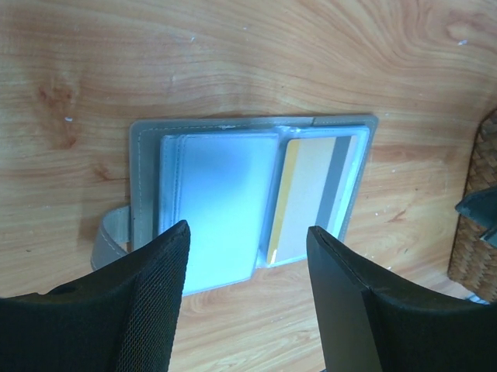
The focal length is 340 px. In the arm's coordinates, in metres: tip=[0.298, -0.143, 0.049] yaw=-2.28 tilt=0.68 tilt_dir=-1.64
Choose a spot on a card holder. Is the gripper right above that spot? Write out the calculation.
Card holder: pixel (255, 177)
Going straight down, the gripper lands at: (214, 198)
Offset right in the image ≈ 0.025 m
Offset up in the image ≈ 0.007 m
Image right, in the arm's axes = (cos(yaw), sin(yaw)) = (cos(-2.28), sin(-2.28)) = (-0.651, -0.759)
Image up, in the arm's axes = (-sin(yaw), cos(yaw)) = (0.759, -0.651)
Move = offset right * image right + offset up * image up = 0.025 * (-0.651, -0.759) + 0.007 * (0.759, -0.651) = (-0.011, -0.024) m
Goal = tip + move = (0.298, -0.143) + (-0.011, -0.024) = (0.287, -0.167) m
Distance to move = sqrt((-0.011)^2 + (-0.024)^2) = 0.026 m
Lined up (within 0.02 m)? 0.026 >= 0.02, so no
